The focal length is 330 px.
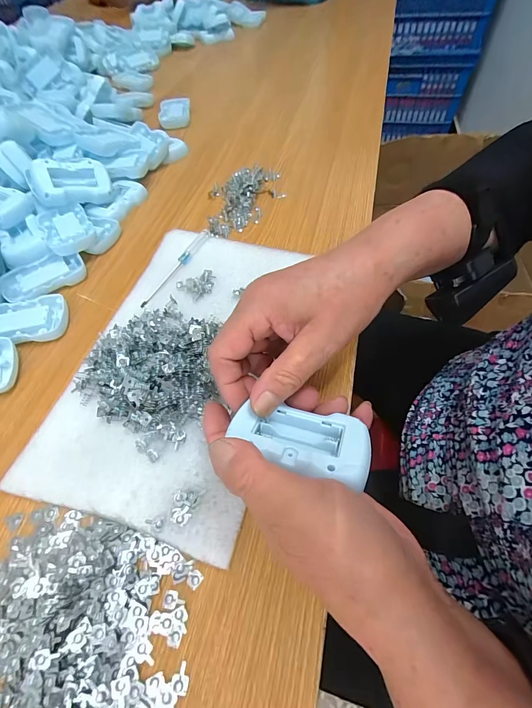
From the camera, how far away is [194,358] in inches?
11.17

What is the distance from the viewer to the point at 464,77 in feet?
5.509

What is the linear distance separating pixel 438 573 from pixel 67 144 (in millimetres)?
662

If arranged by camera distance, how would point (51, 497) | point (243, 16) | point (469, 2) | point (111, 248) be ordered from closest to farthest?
point (51, 497), point (111, 248), point (243, 16), point (469, 2)

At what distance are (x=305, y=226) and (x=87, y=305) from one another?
0.909 ft

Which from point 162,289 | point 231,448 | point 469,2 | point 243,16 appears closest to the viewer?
point 231,448

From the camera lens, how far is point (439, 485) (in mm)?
295

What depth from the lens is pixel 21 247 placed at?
0.384 meters

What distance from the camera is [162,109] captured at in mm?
602

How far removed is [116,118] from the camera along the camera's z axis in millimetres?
566

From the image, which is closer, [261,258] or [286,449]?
[286,449]

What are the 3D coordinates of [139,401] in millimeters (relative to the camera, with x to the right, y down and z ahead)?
(-100, 37, 263)

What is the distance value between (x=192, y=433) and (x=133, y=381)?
63 mm

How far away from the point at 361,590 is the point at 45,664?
0.194 meters

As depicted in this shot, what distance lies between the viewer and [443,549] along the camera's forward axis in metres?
0.268

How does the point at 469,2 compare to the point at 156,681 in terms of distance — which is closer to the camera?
the point at 156,681

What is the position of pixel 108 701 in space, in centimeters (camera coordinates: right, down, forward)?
(-8.9, 19.6, 18.8)

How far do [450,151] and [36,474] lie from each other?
1254 millimetres

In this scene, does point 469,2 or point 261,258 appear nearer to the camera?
point 261,258

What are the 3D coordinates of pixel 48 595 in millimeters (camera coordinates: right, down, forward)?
(-139, 155, 214)

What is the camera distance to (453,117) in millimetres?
1840

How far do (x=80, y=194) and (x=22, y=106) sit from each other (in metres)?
0.185

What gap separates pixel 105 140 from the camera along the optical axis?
47.8 centimetres
